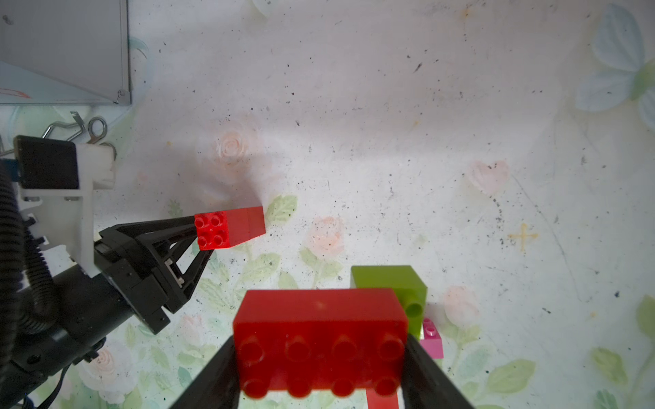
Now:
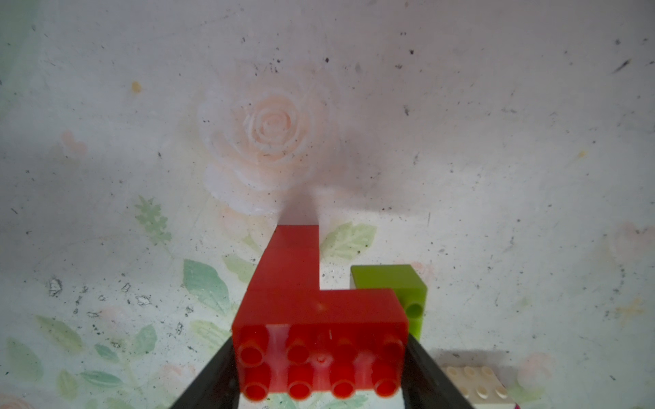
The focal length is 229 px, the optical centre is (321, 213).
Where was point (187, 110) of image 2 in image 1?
[190, 148]
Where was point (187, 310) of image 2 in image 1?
hidden
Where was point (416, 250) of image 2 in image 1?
[326, 208]
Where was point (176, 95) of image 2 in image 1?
[185, 143]
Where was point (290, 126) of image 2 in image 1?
[239, 145]
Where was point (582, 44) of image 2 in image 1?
[386, 64]
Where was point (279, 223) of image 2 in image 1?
[240, 206]
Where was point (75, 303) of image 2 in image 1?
hidden
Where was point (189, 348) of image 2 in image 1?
[197, 301]
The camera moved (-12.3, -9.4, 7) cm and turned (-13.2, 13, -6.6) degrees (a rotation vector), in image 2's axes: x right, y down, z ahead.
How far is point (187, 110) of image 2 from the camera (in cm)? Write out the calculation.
Same point in image 1: (190, 148)
Lens distortion: small, but non-square pixels can throw off triangulation
Depth by eye ≈ 14.9 cm
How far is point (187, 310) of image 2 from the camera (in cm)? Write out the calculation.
Same point in image 1: hidden, so can't triangulate
Depth by eye ≈ 19.4 cm
